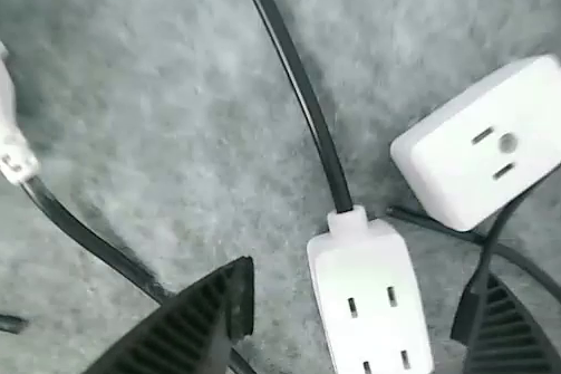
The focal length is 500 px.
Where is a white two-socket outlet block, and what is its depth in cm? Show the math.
Location: (500, 136)
Edges: (470, 87), (536, 180)
Size in the image = sqrt((536 - 470)^2 + (180 - 87)^2) = 114 px
True size ≈ 3.2 cm
Depth = focal length * true size / size in the image = 500 * 3.2 / 114 = 14.0 cm
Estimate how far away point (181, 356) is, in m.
0.09
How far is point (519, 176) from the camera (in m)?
0.14
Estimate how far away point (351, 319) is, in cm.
15.0
